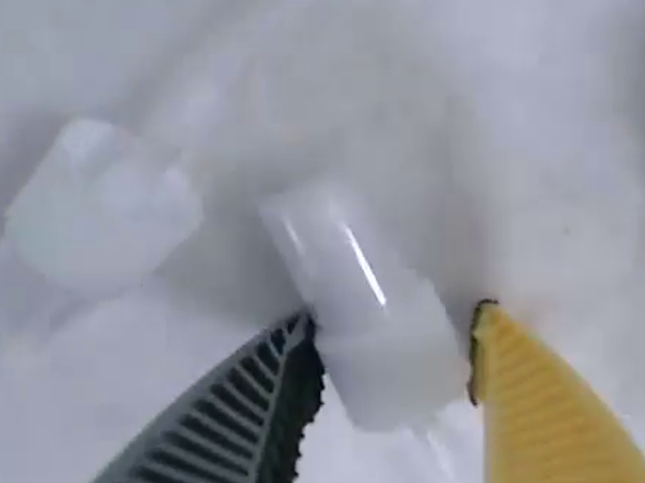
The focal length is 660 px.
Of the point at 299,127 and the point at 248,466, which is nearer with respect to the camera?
the point at 248,466

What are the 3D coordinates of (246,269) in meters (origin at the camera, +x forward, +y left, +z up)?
(0.130, 0.015, -0.005)

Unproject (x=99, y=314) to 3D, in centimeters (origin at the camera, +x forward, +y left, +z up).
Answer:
(13.4, 4.3, -1.4)

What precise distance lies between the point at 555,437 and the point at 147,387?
3.32 inches

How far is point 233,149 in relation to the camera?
0.395 feet

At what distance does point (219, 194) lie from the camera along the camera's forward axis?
12.4cm

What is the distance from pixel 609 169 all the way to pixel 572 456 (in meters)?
0.057

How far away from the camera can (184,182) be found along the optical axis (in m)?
0.122

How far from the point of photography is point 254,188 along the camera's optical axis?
0.404 ft

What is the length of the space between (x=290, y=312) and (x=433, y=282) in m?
0.029

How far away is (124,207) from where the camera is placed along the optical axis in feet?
0.395

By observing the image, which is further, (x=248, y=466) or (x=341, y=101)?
(x=341, y=101)

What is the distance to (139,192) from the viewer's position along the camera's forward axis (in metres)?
0.120

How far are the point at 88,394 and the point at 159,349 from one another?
0.060 feet

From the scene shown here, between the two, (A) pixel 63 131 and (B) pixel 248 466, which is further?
(A) pixel 63 131

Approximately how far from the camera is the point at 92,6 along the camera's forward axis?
0.113 m

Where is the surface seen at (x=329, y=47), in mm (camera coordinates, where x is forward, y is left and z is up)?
(113, -1, 34)

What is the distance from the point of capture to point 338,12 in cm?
11.1

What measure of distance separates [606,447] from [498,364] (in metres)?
0.022

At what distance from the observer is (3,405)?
141 millimetres

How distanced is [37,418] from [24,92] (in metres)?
0.067
